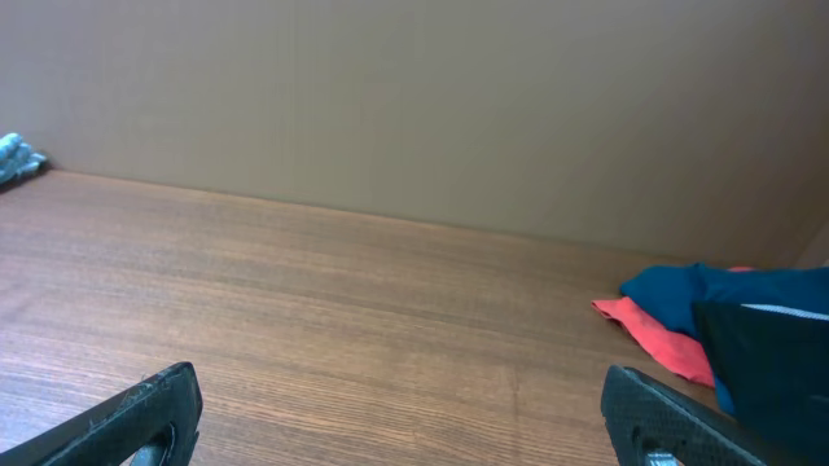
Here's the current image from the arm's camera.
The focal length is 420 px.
Determine the left-right offset of the black garment at pixel 767,347 from the fingertips. Report lengths in cm. Digits only. Count left as positive. -> -30.7
how far forward along the approach axis is the black garment at pixel 767,347 relative to the finger tips
Report lengths in cm. Digits only. -> 21.6
